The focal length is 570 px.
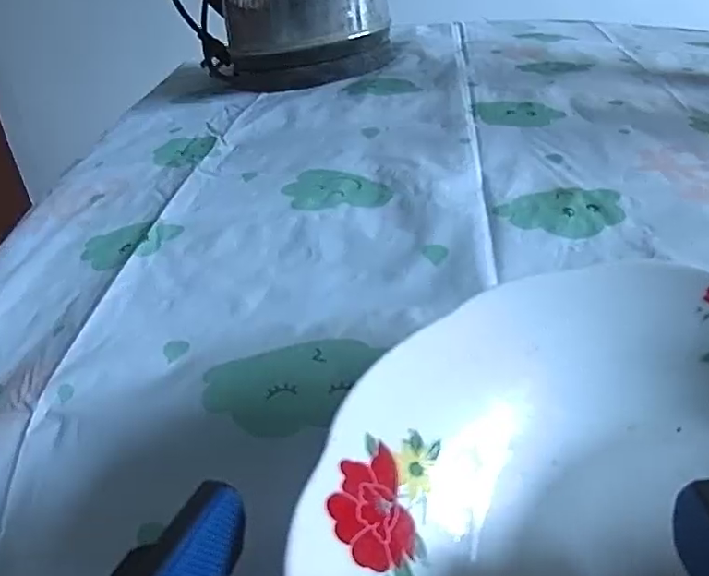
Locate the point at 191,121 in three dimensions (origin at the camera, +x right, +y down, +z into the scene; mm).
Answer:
(-140, -140, 449)

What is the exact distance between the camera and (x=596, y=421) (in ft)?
0.480

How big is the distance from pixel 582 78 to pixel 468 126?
5.92 inches

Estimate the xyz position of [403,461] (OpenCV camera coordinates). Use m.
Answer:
(0.011, 0.039, 0.123)

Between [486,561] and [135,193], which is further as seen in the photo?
[135,193]

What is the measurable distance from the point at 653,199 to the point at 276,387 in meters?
0.210

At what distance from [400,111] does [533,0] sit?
4.783 feet

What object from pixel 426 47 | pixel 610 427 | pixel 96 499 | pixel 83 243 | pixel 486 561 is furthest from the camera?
pixel 426 47

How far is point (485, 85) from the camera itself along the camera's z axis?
1.382 feet

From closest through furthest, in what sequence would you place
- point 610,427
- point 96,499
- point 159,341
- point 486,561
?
point 486,561 < point 610,427 < point 96,499 < point 159,341

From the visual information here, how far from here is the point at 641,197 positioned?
0.871ft

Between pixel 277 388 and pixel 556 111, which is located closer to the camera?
pixel 277 388

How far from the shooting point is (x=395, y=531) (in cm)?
11.1

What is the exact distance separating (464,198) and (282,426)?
15.8cm

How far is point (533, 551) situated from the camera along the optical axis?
4.94 inches

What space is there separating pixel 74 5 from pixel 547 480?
6.985 feet

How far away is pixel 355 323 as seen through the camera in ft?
0.715

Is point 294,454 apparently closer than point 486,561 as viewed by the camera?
No

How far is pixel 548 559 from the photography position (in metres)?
0.122

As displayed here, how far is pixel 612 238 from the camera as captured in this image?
23.9cm

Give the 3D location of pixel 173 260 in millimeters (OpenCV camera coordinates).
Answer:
(-93, -15, 277)

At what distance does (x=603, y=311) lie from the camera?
150mm

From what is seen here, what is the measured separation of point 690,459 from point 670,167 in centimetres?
21.7
